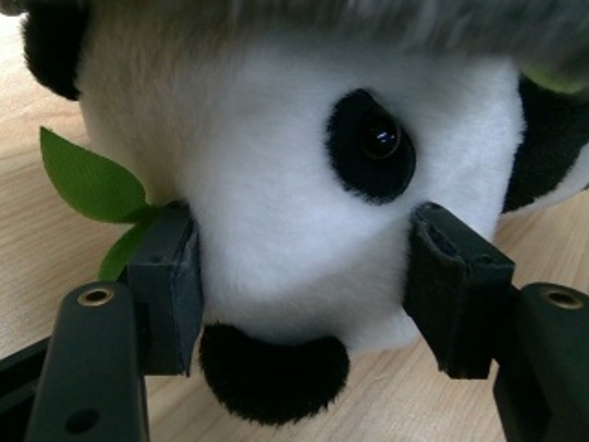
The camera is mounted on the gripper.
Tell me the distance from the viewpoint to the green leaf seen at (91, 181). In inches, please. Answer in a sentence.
The distance from the camera to the green leaf seen at (91, 181) is 4.0 in.
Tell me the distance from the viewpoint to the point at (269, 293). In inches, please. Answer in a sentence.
The distance from the camera to the point at (269, 293) is 3.1 in.
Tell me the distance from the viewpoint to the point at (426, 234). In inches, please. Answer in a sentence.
The distance from the camera to the point at (426, 234) is 3.2 in.
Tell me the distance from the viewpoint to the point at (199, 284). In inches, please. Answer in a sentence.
The distance from the camera to the point at (199, 284) is 3.3 in.
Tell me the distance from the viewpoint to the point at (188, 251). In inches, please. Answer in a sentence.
The distance from the camera to the point at (188, 251) is 3.0 in.
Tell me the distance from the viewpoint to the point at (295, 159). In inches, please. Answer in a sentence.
The distance from the camera to the point at (295, 159) is 3.0 in.
